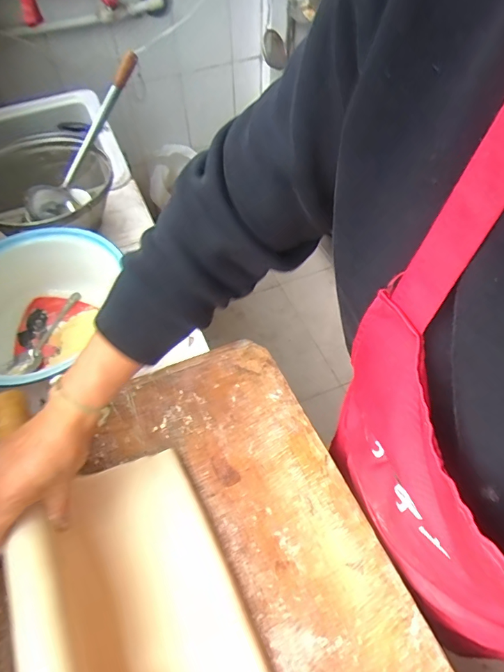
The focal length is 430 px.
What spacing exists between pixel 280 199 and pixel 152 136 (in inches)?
51.93

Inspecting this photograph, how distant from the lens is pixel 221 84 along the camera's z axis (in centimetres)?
155.5

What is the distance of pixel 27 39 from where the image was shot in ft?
3.84

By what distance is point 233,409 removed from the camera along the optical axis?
1.906 feet

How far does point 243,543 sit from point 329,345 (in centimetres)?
102.3

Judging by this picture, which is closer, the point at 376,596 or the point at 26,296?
the point at 376,596

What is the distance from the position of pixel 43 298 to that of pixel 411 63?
2.174 feet

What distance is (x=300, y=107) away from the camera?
24.8 cm

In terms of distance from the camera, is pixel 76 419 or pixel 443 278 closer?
pixel 443 278

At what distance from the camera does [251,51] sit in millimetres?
1480

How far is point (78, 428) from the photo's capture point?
37.6 cm

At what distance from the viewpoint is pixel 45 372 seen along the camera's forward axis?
1.740 ft

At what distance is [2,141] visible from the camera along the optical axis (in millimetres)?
1094

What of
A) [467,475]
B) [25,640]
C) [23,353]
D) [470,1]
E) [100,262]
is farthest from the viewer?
[100,262]

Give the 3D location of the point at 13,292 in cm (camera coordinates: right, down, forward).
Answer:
(-37.5, -6.8, 67.1)

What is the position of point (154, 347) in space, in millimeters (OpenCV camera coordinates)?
(-85, 10, 374)

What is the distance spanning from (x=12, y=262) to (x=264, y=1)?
48.70 inches

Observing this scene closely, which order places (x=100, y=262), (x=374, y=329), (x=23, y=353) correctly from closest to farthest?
(x=374, y=329)
(x=23, y=353)
(x=100, y=262)

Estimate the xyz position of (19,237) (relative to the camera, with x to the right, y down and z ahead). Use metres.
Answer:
(-0.352, -0.150, 0.646)

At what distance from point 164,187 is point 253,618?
1.40 m

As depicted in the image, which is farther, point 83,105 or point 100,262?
point 83,105

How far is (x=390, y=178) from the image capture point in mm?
210

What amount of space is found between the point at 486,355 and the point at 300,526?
38.9 cm
